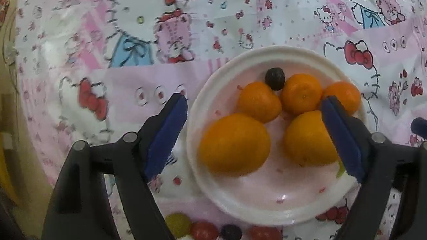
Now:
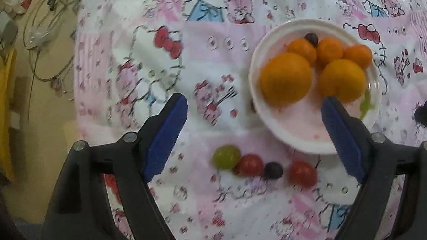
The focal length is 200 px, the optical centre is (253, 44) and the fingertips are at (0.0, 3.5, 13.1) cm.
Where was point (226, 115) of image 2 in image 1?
[169, 183]
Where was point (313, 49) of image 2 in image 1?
[275, 98]
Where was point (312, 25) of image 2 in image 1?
[276, 54]
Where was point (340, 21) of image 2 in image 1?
[319, 40]
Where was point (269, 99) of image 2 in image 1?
[215, 169]
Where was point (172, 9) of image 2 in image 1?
[93, 52]
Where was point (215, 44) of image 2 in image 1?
[145, 97]
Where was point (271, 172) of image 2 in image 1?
[228, 237]
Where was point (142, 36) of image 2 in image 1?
[67, 92]
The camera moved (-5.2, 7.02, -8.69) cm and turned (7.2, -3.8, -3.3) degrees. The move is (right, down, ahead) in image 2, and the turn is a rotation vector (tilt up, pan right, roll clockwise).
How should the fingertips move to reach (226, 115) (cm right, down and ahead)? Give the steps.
Same point in image 1: (169, 183)
Lens distortion: too large to triangulate
Depth by eye ~ 22.6 cm
Right of the camera ~ -3.3 cm
Down from the camera ~ 8.5 cm
From the fingertips = (right, down, depth) - fingertips = (-3.3, 8.5, 22.6) - (0.0, 3.5, 13.1) = (-3.3, 5.0, 9.5) cm
Between the fingers? no
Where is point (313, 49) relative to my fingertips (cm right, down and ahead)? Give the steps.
Same point in image 1: (275, 98)
Lens distortion: small
Without the rotation = (275, 98) rotated by (-7.2, 3.8, 3.3) degrees = (286, 128)
Shift in y = 128 - 49 = 79 px
Pixels from centre = 128 - 44 = 84 px
Depth = (focal length * move down - pixels from centre * move ahead) / shift = (200 * 7.02 - 84 * (-8.69)) / 79 = (1404 - (-729.96)) / 79 = 2133.96 / 79 = 27.0 cm
Right of the camera ~ 8.4 cm
Down from the camera ~ 0.7 cm
From the fingertips = (right, down, depth) - fingertips = (8.4, 0.7, 27.0) - (0.0, 3.5, 13.1) = (8.4, -2.8, 13.9) cm
Between the fingers? no
